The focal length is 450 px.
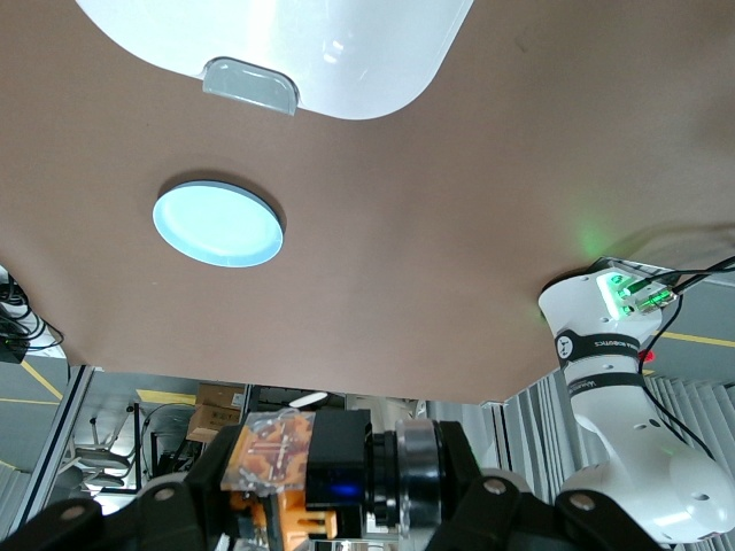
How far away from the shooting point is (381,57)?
297 mm

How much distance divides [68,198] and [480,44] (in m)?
0.591

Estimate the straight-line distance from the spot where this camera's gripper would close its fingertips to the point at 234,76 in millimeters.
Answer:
258

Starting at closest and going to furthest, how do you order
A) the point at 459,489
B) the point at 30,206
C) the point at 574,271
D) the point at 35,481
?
the point at 459,489
the point at 30,206
the point at 574,271
the point at 35,481

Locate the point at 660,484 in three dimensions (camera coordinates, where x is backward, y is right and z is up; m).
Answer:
(-0.537, 0.355, -0.254)

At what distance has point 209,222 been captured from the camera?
2.204ft

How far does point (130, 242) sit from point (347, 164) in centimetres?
40.0

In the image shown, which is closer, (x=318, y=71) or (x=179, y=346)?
(x=318, y=71)

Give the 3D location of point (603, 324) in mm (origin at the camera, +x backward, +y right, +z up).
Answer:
(-715, 378, -76)

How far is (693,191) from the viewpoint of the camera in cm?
60.7

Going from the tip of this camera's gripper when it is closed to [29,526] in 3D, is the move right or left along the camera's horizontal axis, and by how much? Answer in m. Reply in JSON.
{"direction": "left", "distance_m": 0.065}

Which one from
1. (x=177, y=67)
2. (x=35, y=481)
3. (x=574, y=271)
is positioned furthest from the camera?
(x=35, y=481)

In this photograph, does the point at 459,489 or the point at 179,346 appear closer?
the point at 459,489

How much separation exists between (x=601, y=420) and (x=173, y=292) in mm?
766

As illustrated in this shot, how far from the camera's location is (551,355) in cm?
107.8

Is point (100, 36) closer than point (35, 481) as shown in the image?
Yes

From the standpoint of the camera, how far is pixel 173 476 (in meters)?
0.124

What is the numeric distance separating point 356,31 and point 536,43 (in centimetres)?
24.6

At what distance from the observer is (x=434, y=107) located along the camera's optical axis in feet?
1.651

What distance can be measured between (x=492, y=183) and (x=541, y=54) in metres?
0.182

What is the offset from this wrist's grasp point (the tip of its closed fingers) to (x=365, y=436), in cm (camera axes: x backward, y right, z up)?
(2.5, 0.9, 1.0)

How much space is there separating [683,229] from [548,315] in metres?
0.248

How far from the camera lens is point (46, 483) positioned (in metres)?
1.040

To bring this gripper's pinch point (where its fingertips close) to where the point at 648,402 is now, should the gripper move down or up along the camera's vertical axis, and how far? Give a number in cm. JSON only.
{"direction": "down", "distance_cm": 12.3}

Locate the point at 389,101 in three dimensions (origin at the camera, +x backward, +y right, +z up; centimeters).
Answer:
(-32.5, 1.5, 12.9)

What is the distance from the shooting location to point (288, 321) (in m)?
0.947

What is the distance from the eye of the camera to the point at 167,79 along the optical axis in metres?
0.478
